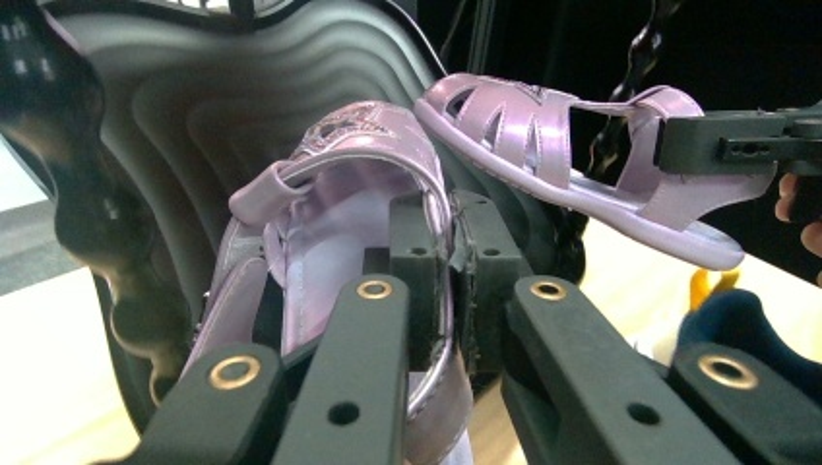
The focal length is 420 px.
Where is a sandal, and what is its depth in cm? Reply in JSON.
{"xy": [501, 121], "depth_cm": 18.9}
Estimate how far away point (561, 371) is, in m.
0.058
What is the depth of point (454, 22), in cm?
140.4
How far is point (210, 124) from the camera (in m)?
0.240
